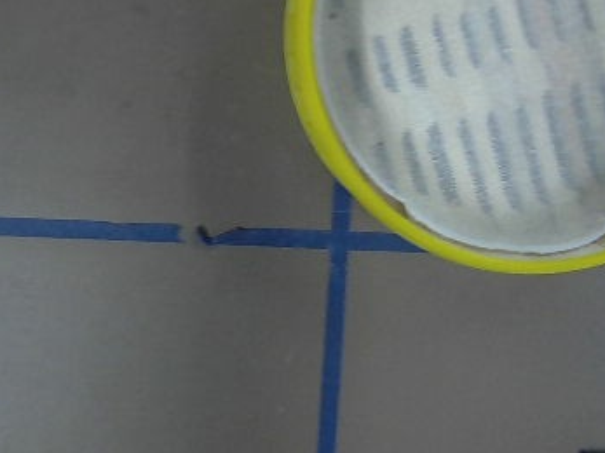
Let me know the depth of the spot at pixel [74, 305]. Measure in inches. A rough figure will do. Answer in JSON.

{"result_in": 17}

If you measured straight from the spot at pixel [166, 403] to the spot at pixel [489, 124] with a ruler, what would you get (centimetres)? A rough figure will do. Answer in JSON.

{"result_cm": 22}

